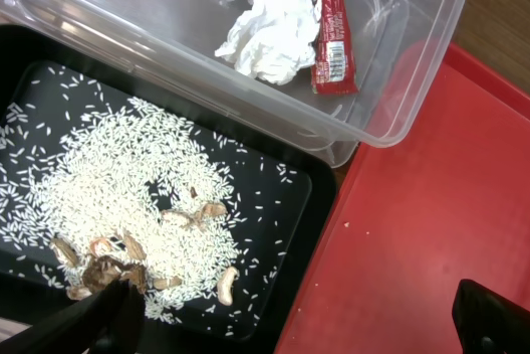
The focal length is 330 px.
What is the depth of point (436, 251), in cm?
34.0
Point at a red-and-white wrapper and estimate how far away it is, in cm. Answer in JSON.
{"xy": [334, 68], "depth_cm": 28.1}
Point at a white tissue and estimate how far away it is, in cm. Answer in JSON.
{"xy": [268, 48], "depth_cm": 26.1}
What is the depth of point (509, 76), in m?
0.362
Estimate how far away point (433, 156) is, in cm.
33.6
